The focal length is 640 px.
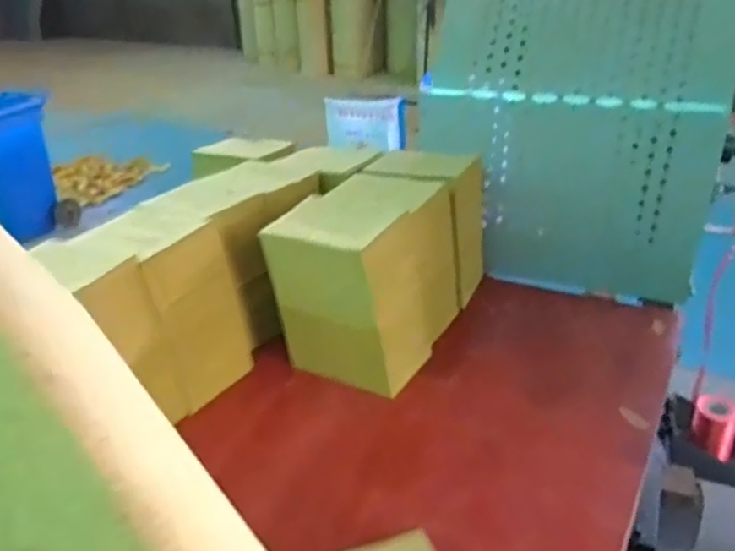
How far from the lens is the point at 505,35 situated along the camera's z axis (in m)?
1.047

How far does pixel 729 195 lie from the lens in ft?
4.322

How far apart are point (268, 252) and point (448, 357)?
29.5 centimetres

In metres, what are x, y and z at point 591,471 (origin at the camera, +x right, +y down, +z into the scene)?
(0.240, 0.209, 0.681)

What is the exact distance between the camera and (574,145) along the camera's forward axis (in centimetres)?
102.1

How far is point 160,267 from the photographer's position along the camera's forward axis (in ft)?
2.467

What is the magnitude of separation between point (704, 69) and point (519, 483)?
65.4 cm

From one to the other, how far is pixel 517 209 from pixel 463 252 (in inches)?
8.08

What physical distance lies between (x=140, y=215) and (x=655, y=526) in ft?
4.080

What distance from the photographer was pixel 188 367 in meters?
0.806

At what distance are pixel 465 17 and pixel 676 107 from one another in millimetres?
389

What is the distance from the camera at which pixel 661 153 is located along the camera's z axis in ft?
3.113

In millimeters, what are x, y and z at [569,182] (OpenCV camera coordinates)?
(336, -154, 1058)

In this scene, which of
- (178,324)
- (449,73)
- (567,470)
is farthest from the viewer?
(449,73)

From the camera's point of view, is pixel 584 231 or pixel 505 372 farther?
pixel 584 231

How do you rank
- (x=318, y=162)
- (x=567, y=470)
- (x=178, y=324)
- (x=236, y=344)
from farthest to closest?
(x=318, y=162) > (x=236, y=344) > (x=178, y=324) > (x=567, y=470)

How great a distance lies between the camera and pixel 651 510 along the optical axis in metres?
1.418

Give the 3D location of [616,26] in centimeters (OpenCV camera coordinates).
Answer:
(37.9, -37.9, 97.1)

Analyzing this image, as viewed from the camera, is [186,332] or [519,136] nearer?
[186,332]

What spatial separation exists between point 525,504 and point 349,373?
0.281 meters

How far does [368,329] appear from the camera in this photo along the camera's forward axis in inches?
31.07

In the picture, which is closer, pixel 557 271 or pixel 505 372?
pixel 505 372

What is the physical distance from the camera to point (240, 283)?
903 millimetres
